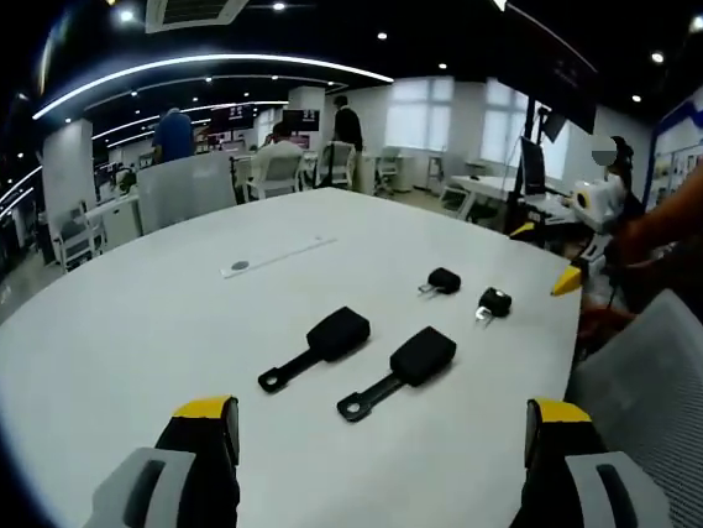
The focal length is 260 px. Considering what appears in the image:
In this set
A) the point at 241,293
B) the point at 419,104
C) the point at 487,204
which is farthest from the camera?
the point at 419,104

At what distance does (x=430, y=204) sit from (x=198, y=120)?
5.11 meters

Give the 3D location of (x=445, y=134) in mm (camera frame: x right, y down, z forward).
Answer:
(1514, -2194, 3801)

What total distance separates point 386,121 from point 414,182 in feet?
4.50

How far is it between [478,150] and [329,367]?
4.24 meters

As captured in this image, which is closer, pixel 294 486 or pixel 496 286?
pixel 294 486

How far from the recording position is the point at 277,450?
0.612ft

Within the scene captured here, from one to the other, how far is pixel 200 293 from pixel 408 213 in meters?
0.64

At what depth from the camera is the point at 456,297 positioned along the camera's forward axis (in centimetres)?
40.4

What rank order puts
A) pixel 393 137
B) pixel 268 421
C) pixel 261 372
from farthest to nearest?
pixel 393 137, pixel 261 372, pixel 268 421

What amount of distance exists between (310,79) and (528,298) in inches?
224.94

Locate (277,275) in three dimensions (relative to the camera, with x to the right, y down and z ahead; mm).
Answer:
(-135, 19, 463)

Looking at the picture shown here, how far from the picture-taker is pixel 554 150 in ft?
8.53

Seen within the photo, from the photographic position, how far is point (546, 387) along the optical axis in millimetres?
226

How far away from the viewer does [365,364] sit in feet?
0.94

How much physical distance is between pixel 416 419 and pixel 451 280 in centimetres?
26.0

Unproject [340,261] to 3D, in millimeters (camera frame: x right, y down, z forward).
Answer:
(-22, -5, 511)

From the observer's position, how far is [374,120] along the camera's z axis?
4670mm

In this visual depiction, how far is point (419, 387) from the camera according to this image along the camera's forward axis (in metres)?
0.25

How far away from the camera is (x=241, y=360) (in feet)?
0.93

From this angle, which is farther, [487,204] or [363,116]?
[363,116]

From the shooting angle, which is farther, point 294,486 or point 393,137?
point 393,137

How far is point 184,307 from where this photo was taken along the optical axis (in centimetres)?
36.6
